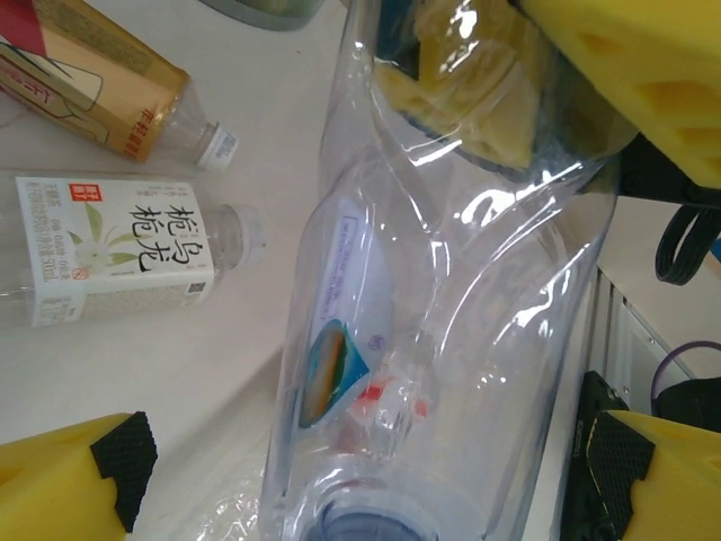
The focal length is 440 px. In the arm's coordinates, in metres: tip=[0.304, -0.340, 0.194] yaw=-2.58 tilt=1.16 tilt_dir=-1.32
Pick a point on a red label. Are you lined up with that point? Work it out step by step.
Red label: at (81, 192)
Where the gripper would land if lowered vertically: (166, 517)
Gap right in the picture ~ -0.084 m
Gap up in the picture ~ 0.128 m
Picture right, in the arm's axes = (cos(yaw), sin(yaw)) = (cos(-2.58), sin(-2.58)) = (-0.846, -0.533)
Picture up, in the arm's axes = (-sin(yaw), cos(yaw)) = (0.533, -0.846)
Move = gap right * picture right + gap up * picture up = -0.084 * (-0.846, -0.533) + 0.128 * (0.533, -0.846) = (0.139, -0.064) m
Goal = tip + move = (0.304, -0.340) + (0.139, -0.064) = (0.443, -0.404) m
Distance to move = sqrt(0.139**2 + (-0.064)**2) = 0.153 m
Lined up (within 0.02 m)? 0.153 >= 0.02, so no
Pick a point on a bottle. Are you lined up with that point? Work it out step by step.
Bottle: at (94, 247)
Where the gripper would land if lowered vertically: (166, 517)
Gap right in the picture ~ -0.070 m
Gap up in the picture ~ 0.102 m
Picture right, in the arm's axes = (cos(yaw), sin(yaw)) = (cos(-2.58), sin(-2.58)) = (-0.846, -0.533)
Picture up, in the arm's axes = (-sin(yaw), cos(yaw)) = (0.533, -0.846)
Move = gap right * picture right + gap up * picture up = -0.070 * (-0.846, -0.533) + 0.102 * (0.533, -0.846) = (0.114, -0.049) m
Goal = tip + move = (0.304, -0.340) + (0.114, -0.049) = (0.418, -0.389) m
Distance to move = sqrt(0.114**2 + (-0.049)**2) = 0.124 m
Lined up (within 0.02 m)? 0.124 >= 0.02, so no
